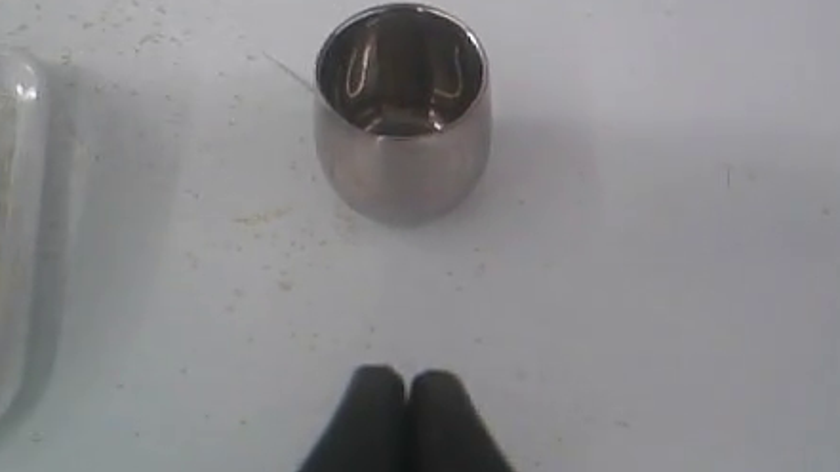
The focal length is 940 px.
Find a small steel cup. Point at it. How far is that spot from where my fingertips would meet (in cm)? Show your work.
Where the fingertips would meet: at (403, 443), depth ≈ 12.0 cm
Small steel cup: at (402, 75), depth ≈ 40.7 cm
Forward = object depth - fingertip depth = 40.7 - 12.0 = 28.7 cm
Right of the fingertips ≈ -0.1 cm
Down from the fingertips ≈ -8.3 cm
Distance = √(forward² + right² + down²) = √(28.7² + (-0.1)² + (-8.3)²) = 29.9 cm
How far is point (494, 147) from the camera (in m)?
0.436
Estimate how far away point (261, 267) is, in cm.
40.8
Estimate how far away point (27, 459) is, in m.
0.368
